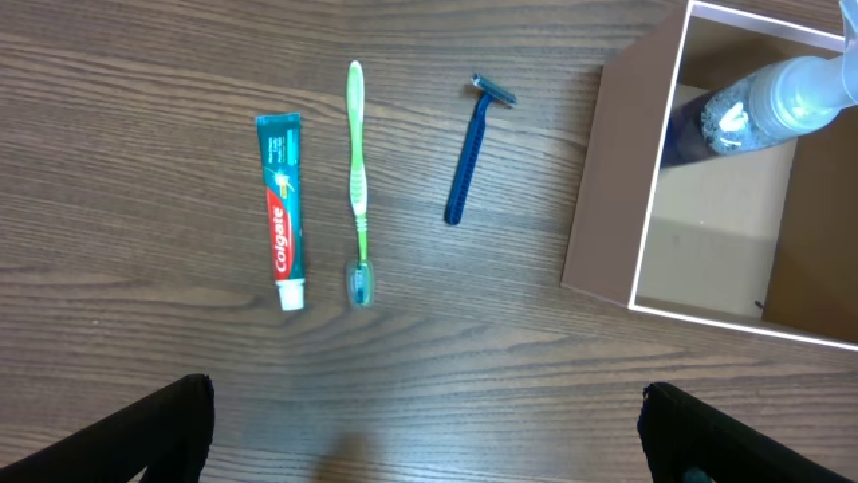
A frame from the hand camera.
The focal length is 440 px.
1. For alignment with the bottle at pixel column 787, row 99, would you move the gripper left or right?
right
2. Along the gripper's forward direction, how far do the fingertips have left to the bottle at pixel column 787, row 99 in centimetres?
approx. 17.2cm
3. Robot, how far up or down in your own frame do you need to shift to line up with the bottle at pixel column 787, row 99 in centimetres?
3.9cm up
